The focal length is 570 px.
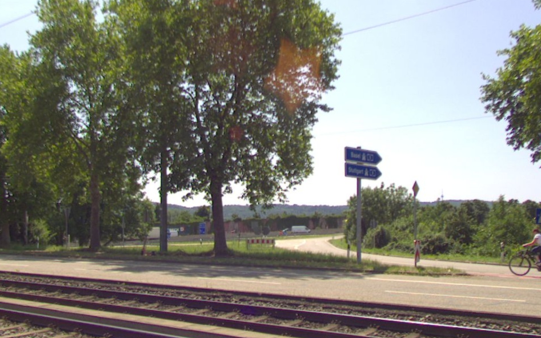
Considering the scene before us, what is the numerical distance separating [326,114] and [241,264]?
8.34m

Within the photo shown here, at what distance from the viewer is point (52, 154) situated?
36.6 m

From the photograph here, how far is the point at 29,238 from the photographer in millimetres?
57806

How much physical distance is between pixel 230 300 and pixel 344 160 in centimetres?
1178

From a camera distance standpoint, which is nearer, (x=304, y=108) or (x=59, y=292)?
(x=59, y=292)

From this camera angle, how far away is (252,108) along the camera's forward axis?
29360 millimetres

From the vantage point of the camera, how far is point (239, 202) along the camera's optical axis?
3273 cm

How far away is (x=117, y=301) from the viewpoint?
12165 mm

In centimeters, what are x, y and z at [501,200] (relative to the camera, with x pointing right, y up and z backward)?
(1734, -234, -4412)

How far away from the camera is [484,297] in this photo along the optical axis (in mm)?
13713

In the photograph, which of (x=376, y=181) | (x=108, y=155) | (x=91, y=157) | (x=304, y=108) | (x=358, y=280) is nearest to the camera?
(x=358, y=280)

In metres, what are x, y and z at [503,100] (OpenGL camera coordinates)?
(11.50, 3.23, -29.43)

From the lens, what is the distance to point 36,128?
115ft

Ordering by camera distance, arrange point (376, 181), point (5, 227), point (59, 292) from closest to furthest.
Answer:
point (59, 292)
point (376, 181)
point (5, 227)

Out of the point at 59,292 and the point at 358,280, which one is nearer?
the point at 59,292

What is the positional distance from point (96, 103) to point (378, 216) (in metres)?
53.2

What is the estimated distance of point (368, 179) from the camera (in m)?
23.1

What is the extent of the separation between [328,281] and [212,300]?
766 cm

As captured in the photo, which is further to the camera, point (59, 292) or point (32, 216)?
point (32, 216)

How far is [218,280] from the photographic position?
18.3 metres

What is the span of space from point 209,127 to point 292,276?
12.2m

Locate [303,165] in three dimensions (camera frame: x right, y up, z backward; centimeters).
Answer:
(204, 15, -3618)

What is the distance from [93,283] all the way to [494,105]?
2210 cm
